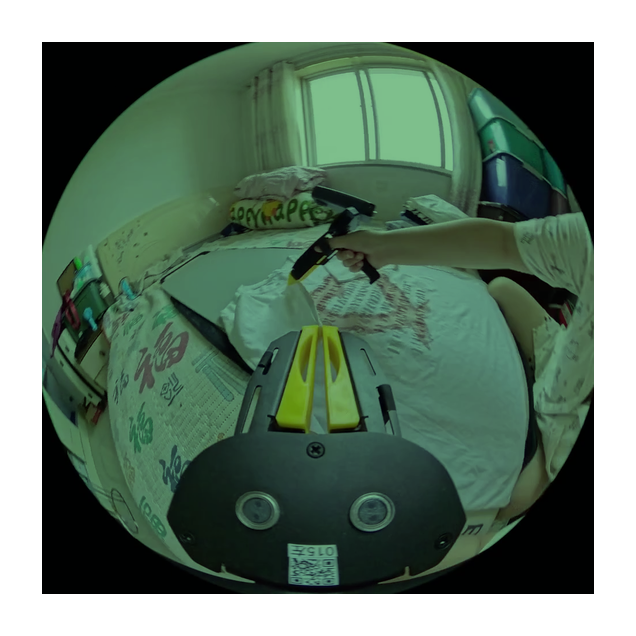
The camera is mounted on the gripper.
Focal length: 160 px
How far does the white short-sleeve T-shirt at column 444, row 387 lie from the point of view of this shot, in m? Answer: 0.248 m
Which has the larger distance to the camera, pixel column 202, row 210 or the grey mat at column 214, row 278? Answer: pixel column 202, row 210
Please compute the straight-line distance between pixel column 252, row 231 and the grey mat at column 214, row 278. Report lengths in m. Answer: 1.384 m
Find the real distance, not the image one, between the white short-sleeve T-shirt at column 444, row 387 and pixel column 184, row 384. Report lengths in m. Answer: 0.593 m
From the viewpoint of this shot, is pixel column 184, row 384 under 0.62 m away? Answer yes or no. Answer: yes
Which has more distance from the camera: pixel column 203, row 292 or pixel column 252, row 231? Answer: pixel column 252, row 231
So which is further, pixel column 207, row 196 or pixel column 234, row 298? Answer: pixel column 207, row 196
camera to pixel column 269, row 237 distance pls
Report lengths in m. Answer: 1.313 m
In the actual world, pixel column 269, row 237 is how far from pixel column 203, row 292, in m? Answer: 0.948 m
